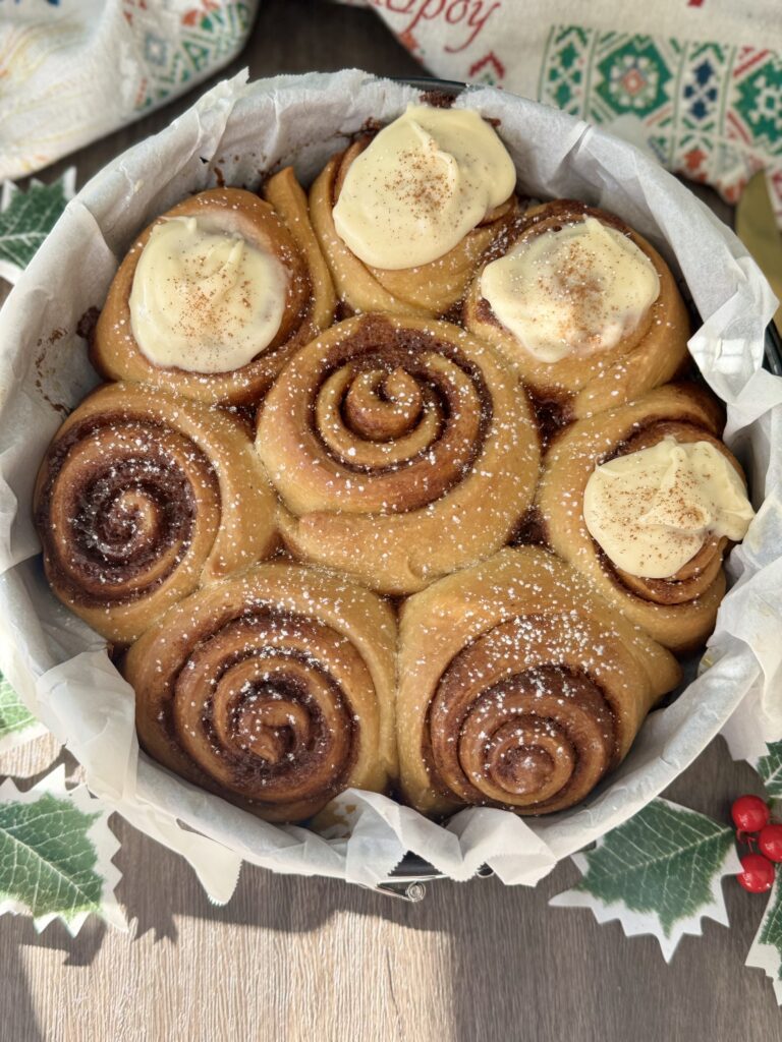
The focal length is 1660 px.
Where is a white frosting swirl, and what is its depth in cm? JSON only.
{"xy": [422, 186], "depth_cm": 53.2}
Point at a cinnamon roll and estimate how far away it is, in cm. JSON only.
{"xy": [397, 450], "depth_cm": 52.4}
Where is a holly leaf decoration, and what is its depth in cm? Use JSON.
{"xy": [658, 874], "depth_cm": 56.5}
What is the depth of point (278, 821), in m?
0.535
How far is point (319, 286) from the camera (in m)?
0.551
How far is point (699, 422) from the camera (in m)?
0.542
